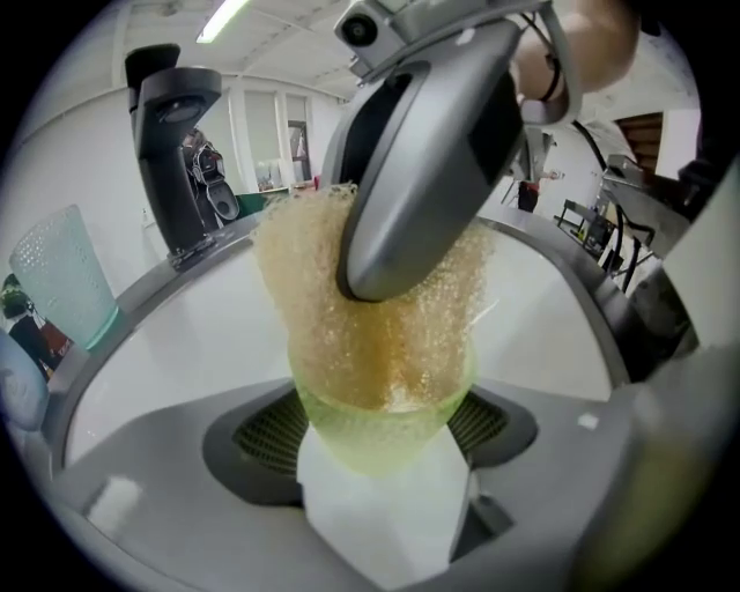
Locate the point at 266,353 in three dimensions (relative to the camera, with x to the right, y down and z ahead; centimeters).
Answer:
(-12.3, 6.8, 18.0)

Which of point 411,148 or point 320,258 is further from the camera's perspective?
point 320,258

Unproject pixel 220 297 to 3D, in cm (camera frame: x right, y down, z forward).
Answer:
(-14.6, 0.3, 13.6)

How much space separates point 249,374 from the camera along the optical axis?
0.159 m

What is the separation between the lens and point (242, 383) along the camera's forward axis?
15.0 centimetres

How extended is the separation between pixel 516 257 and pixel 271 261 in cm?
21.5

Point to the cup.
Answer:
(382, 434)

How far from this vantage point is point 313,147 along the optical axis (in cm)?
313.6

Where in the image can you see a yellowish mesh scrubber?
[303, 279]

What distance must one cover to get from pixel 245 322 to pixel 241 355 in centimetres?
3.6

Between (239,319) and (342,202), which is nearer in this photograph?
(342,202)

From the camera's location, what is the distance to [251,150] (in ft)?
7.229

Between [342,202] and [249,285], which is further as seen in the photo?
[249,285]

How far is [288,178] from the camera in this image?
3.026m

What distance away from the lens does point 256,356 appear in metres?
0.168

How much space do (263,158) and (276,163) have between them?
1.083 feet

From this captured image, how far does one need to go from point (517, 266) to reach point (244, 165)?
12.375 ft

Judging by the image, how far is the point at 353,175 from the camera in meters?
0.081

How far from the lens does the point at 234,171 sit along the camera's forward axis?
2.138 meters
